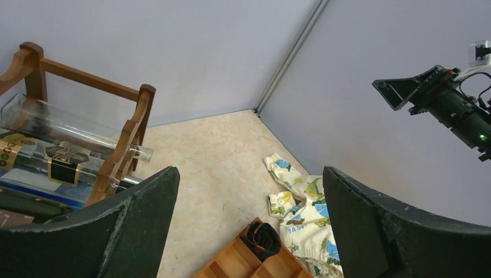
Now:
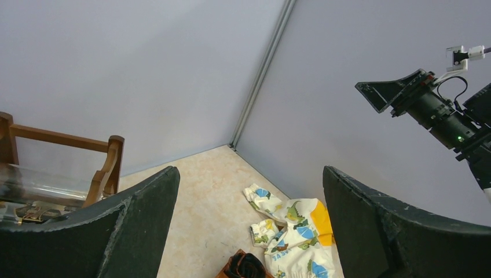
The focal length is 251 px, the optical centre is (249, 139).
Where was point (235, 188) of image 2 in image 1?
[256, 155]
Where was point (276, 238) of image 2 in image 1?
[293, 212]
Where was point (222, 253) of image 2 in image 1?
[238, 218]
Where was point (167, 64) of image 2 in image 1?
[206, 13]
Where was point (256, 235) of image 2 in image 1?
[273, 205]
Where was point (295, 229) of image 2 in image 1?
[313, 205]
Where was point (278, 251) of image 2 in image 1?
[294, 225]
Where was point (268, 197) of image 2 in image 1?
[288, 169]
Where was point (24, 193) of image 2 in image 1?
[51, 131]
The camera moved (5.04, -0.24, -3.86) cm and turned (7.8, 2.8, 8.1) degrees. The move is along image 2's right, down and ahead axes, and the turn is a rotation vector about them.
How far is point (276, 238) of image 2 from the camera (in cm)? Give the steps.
Match in image 1: (293, 212)
Lens distortion: small
With the camera's turn undone = (293, 212) rotated by (-7.8, -2.8, -8.1) degrees = (295, 243)
Shift in x = 295 − 276 = 19 px
Pixels from centre = 295 − 249 = 46 px
Depth = (focal length × move right − pixels from centre × move ahead) / shift = (251 × 5.04 − 46 × (-3.86)) / 19 = (1265.04 − (-177.56)) / 19 = 1442.6 / 19 = 75.9 cm
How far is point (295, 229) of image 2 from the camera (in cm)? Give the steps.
Match in image 1: (313, 205)
Lens distortion: small
With the camera's turn undone = (313, 205) rotated by (-7.8, -2.8, -8.1) degrees = (314, 233)
Shift in x = 314 − 295 = 19 px
Pixels from centre = 314 − 249 = 65 px
Depth = (focal length × move right − pixels from centre × move ahead) / shift = (251 × 5.04 − 65 × (-3.86)) / 19 = (1265.04 − (-250.9)) / 19 = 1515.94 / 19 = 79.8 cm
